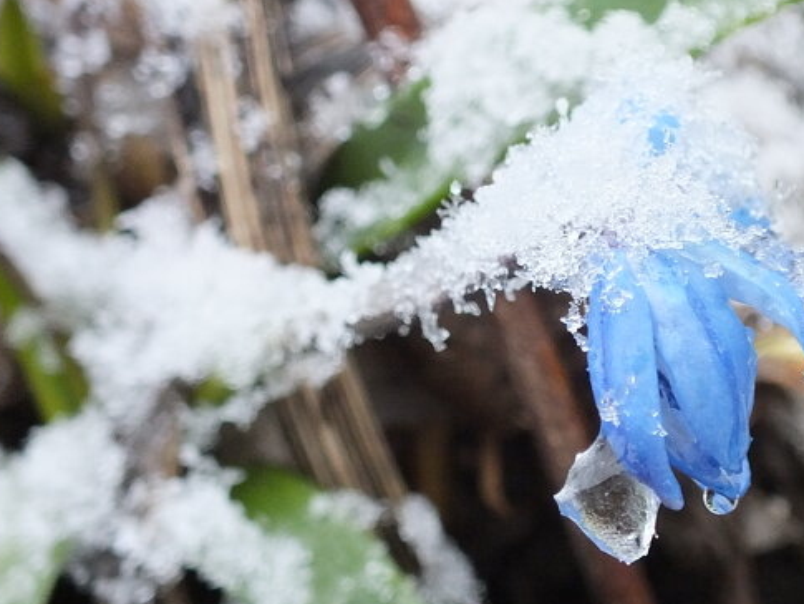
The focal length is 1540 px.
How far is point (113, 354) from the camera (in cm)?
11.9
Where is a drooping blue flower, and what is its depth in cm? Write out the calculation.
Location: (685, 345)
Endpoints: (632, 558), (731, 158)
Apparent size = sqrt((731 - 632)**2 + (558 - 158)**2) = 412 px
Physical size ~ 2.0 cm
Depth = focal length * physical size / apparent size = 1540 * 2.0 / 412 = 7.5 cm
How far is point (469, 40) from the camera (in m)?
0.105
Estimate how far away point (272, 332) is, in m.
0.108
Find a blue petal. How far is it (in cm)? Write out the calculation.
Location: (629, 379)
Endpoints: (612, 263), (670, 506)
Apparent size = sqrt((670 - 612)**2 + (506 - 263)**2) = 250 px
Physical size ~ 1.2 cm
Depth = focal length * physical size / apparent size = 1540 * 1.2 / 250 = 7.4 cm
